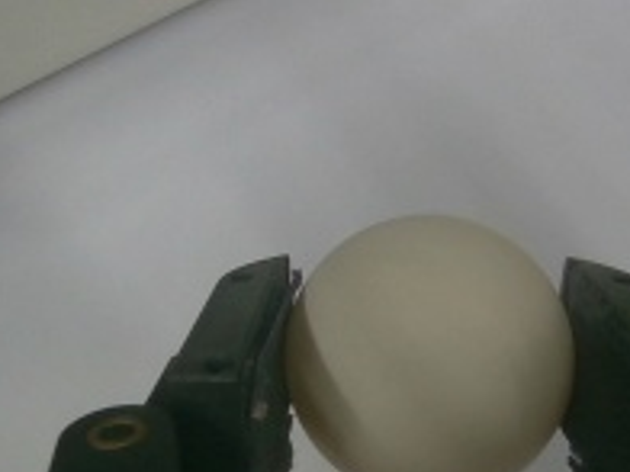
**Question:** Could you work out the distance between the spot at pixel (342, 184) and the small cream ball at (425, 361) in centimetres? Return JSON.
**Answer:** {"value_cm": 20.1}

**Question:** Camera distance of the small cream ball at (425, 361) in centimetres? Return JSON.
**Answer:** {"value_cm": 7.2}

**Question:** what is distance of the spot at pixel (609, 91) to the camera
In centimetres, please. Return JSON.
**Answer:** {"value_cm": 28.1}

